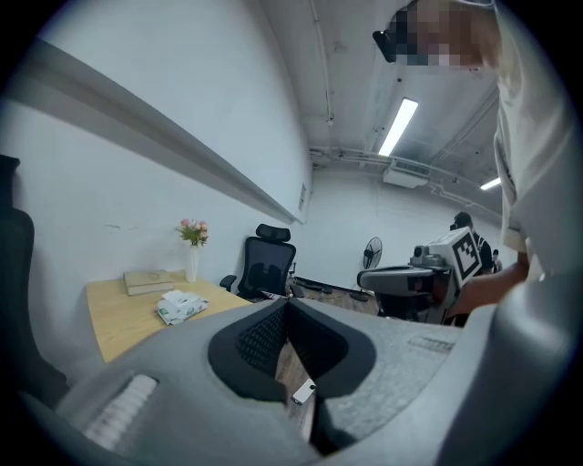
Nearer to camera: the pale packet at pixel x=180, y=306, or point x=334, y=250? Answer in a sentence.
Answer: The pale packet at pixel x=180, y=306 is nearer.
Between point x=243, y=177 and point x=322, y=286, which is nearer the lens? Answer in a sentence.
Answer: Point x=243, y=177 is in front.
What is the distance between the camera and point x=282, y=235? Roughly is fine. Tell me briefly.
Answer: 1.4 meters from the camera.
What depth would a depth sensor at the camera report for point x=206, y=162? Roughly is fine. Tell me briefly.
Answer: 0.8 meters or so.
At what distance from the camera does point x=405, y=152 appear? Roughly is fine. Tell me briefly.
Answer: Close to 2.2 meters.
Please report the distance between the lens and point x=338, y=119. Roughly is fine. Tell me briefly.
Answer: Estimated at 2.0 meters.
